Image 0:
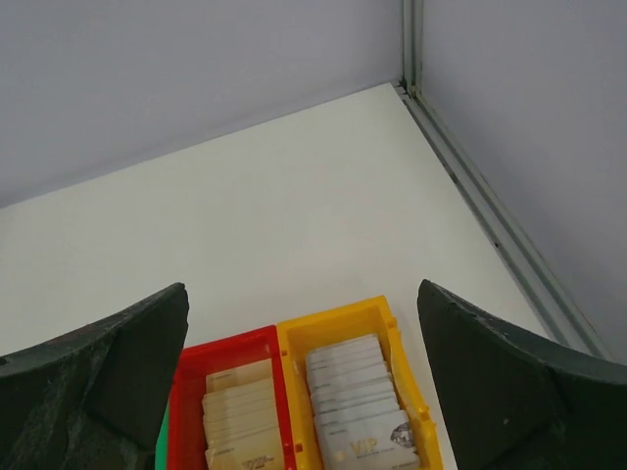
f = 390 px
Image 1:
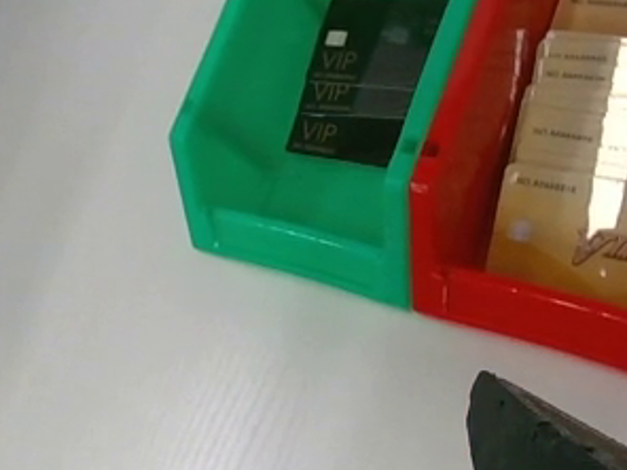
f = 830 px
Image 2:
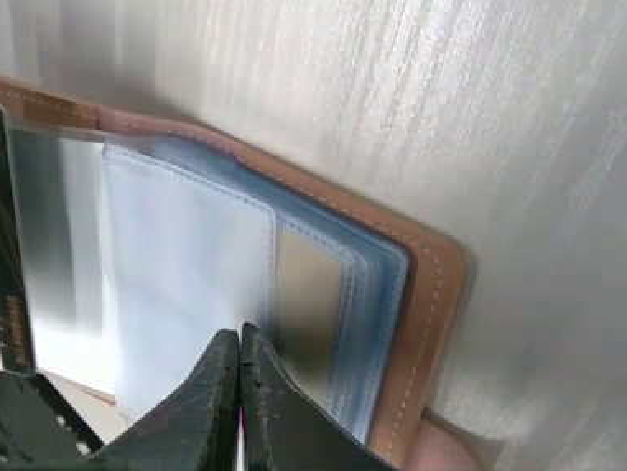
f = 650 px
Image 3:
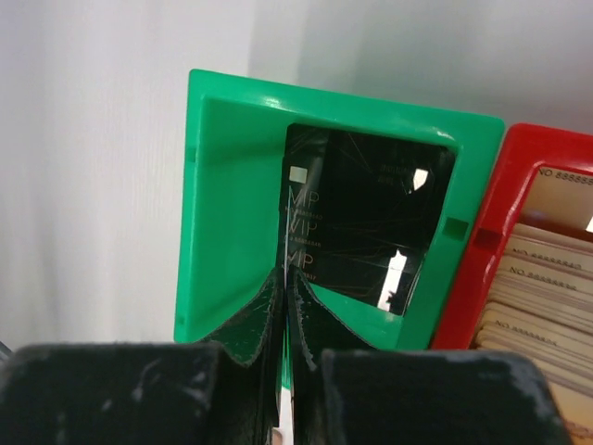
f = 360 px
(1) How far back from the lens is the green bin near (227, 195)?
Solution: About 18.1 cm.
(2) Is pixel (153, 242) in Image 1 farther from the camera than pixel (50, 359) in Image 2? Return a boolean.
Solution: True
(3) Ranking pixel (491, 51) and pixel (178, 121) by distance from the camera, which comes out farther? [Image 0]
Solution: Pixel (178, 121).
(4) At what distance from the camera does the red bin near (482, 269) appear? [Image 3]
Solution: About 11.6 cm.
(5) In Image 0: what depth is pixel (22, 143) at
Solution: About 68.4 cm.
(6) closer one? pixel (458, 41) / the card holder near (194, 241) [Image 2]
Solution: Pixel (458, 41).
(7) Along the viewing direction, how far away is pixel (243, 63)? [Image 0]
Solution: About 66.9 cm.
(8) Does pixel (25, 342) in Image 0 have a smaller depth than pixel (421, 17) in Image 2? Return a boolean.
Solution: False
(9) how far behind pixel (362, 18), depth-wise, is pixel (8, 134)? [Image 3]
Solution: About 19.2 cm.
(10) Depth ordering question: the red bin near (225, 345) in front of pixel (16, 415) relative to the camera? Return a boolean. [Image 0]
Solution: False
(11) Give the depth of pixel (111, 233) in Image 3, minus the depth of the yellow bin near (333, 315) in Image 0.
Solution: -6.9 cm.
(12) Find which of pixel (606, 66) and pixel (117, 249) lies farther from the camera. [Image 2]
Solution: Pixel (117, 249).
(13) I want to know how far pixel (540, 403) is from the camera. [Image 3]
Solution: About 3.1 cm.
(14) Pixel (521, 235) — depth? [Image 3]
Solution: About 15.3 cm.
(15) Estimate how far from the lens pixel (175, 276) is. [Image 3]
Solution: About 30.4 cm.
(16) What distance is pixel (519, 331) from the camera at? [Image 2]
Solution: About 11.7 cm.
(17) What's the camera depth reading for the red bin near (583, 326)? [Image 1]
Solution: About 32.3 cm.
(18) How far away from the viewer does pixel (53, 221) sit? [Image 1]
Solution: About 50.4 cm.
